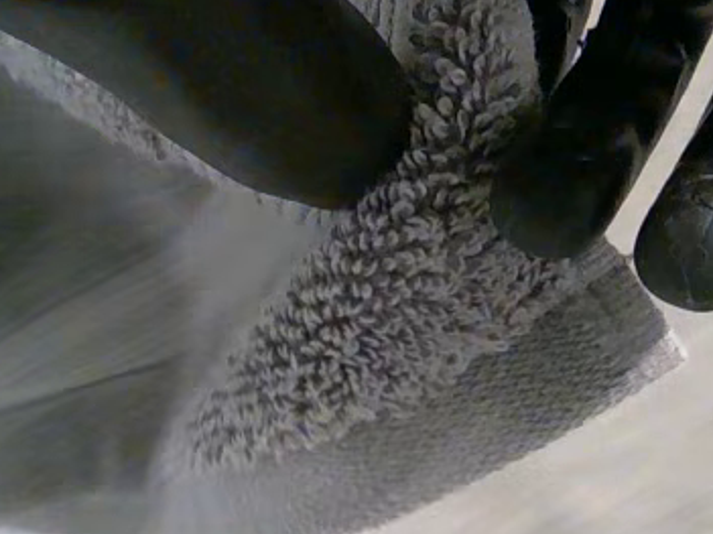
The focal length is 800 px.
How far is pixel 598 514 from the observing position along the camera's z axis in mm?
573

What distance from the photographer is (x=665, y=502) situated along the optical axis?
21.96 inches

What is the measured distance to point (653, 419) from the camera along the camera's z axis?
562 mm

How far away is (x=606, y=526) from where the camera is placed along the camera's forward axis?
0.571m

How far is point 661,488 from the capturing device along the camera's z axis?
0.559 meters

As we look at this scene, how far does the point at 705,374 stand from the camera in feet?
1.809
